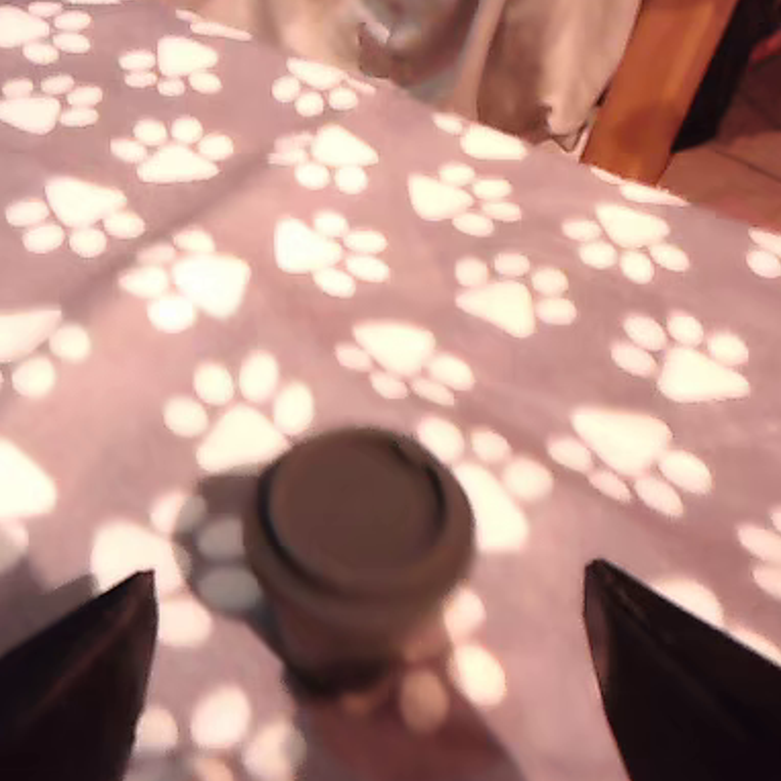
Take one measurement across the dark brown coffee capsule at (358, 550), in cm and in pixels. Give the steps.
True size ≈ 3.4 cm
Edges: (259, 589), (470, 507)
Size in pixels = √((470 - 259)² + (589 - 507)²) = 226 px
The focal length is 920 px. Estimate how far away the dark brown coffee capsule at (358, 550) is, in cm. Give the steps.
Distance from the camera = focal length × true size / size in pixels = 920 × 3.4 / 226 = 13.8 cm
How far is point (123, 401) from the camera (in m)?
0.199
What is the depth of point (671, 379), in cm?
22.0
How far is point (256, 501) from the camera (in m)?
0.141
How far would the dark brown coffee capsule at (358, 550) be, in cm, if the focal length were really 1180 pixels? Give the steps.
Distance from the camera = focal length × true size / size in pixels = 1180 × 3.4 / 226 = 17.8 cm
